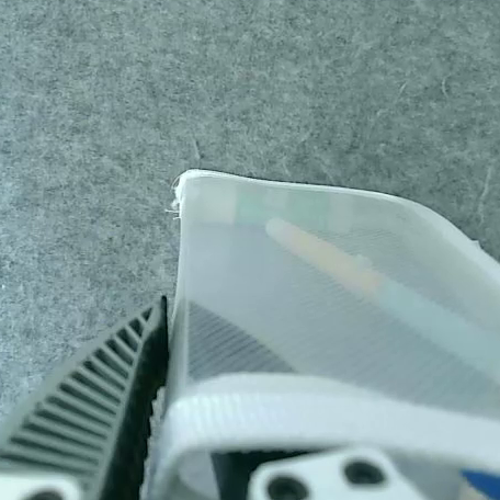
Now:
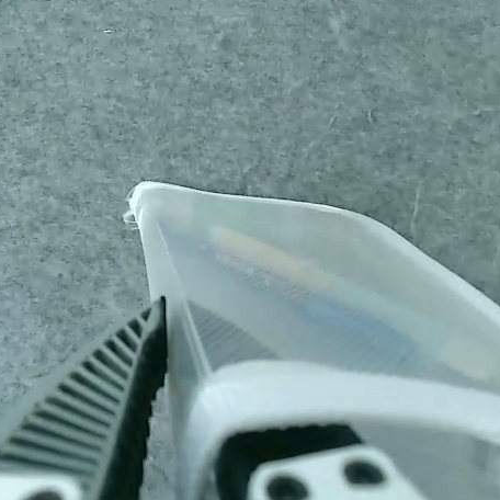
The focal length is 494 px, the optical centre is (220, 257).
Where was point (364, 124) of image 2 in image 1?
[437, 94]
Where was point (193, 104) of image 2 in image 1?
[254, 64]
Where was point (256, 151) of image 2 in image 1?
[318, 118]
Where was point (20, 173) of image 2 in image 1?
[72, 130]
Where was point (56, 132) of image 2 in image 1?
[110, 87]
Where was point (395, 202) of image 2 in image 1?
[463, 181]
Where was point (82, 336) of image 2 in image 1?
[130, 302]
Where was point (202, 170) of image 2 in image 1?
[260, 136]
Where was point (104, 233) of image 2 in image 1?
[156, 197]
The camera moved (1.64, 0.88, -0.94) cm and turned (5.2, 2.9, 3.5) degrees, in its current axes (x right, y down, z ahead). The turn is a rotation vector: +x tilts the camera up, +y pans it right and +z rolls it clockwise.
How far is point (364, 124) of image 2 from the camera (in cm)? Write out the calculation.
Same point in image 1: (437, 94)
Lens distortion: small
Corrected for the turn = (437, 94) rotated by (-5.2, -2.9, -3.5) degrees = (394, 134)
Shift in x = 394 - 364 = 30 px
Pixels from centre = 394 - 220 = 174 px
Depth = (focal length · move right - pixels from centre · move ahead) / shift = (494 · 1.64 - 174 · (-0.94)) / 30 = (810.16 - (-163.56)) / 30 = 973.72 / 30 = 32.5 cm
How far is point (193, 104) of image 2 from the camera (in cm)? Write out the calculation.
Same point in image 1: (254, 64)
Lens distortion: small
Corrected for the turn = (254, 64) rotated by (-5.2, -2.9, -3.5) degrees = (218, 113)
Shift in x = 218 - 193 = 25 px
Pixels from centre = 218 - 220 = -2 px
Depth = (focal length · move right - pixels from centre · move ahead) / shift = (494 · 1.64 - (-2) · (-0.94)) / 25 = (810.16 - 1.88) / 25 = 808.28 / 25 = 32.3 cm
